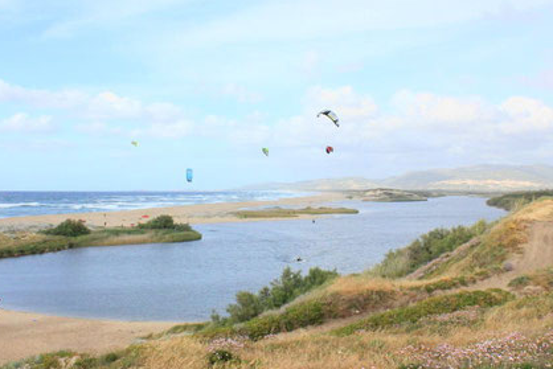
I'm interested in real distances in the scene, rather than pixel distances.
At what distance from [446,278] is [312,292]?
5425 millimetres

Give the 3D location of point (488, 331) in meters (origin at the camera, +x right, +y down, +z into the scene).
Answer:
(4.54, 3.14, 11.12)

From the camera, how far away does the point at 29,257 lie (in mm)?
50771

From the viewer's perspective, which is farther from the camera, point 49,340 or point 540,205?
point 540,205

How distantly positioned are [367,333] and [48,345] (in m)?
13.9

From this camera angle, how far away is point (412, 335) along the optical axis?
12.9 metres

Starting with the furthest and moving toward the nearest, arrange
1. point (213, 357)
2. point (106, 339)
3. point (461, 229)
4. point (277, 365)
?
point (461, 229), point (106, 339), point (213, 357), point (277, 365)

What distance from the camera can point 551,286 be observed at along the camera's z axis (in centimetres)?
1850

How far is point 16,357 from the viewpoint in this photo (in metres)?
19.9

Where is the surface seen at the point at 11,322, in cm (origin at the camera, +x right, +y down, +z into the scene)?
(-1318, 685, 2624)

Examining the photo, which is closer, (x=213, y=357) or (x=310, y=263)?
(x=213, y=357)

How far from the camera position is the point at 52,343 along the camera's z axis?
21.6 m

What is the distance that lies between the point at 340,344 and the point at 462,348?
3.85m

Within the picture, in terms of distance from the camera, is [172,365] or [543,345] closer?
[543,345]

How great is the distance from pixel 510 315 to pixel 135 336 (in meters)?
15.0

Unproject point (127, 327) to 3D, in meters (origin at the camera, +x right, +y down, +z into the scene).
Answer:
(-6.89, 6.63, 24.37)

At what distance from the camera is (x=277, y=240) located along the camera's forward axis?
59.6m

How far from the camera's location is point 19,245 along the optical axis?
53707 mm

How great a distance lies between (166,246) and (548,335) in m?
50.1

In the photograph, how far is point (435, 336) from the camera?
11743 millimetres

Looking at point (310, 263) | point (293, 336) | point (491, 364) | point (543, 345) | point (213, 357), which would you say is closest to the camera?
point (491, 364)

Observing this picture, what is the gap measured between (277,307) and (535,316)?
41.0 ft

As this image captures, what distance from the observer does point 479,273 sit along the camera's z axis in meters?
21.8
